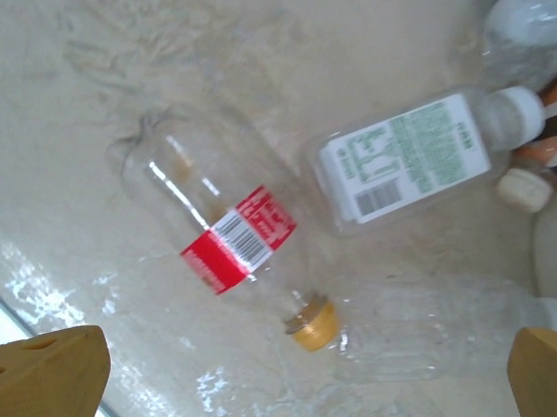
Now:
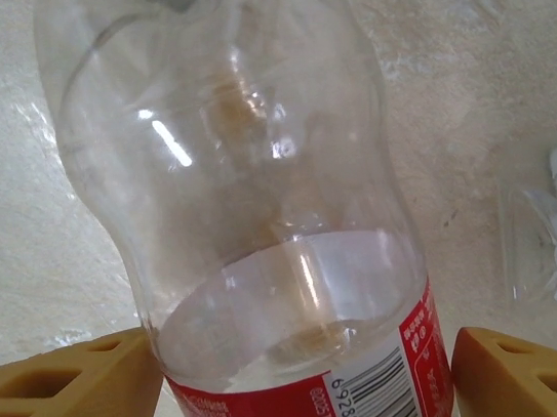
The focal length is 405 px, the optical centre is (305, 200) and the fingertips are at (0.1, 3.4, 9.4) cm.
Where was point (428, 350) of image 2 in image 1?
[257, 215]
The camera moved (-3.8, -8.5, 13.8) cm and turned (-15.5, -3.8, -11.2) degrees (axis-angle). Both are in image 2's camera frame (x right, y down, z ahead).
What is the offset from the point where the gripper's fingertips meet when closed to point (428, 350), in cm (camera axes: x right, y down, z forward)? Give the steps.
In image 1: (257, 215)
Lens distortion: small
Corrected for the turn = (257, 215) rotated by (15.5, 3.8, 11.2) degrees = (292, 97)
Shift in y = 97 − 350 = -253 px
Pixels from centre = 97 − 200 = -103 px
Depth = (focal length × move down − pixels from centre × move ahead) / shift = (405 × (-8.5) − (-103) × 13.8) / (-253) = (-3442.5 − (-1421.4)) / (-253) = -2021.1 / (-253) = 8.0 cm
Right of the camera = (x − centre x) × depth / focal length = (428 − 305) × 8.0 / 405 = 2.4 cm
Down from the camera = (y − centre y) × depth / focal length = (350 − 200) × 8.0 / 405 = 3.0 cm
From the fingertips = (right, down, depth) − fingertips = (2.4, 3.0, 8.0) − (0.1, 3.4, 9.4) = (2.3, -0.4, -1.4) cm
Would the fingertips close on that exact spot? maybe
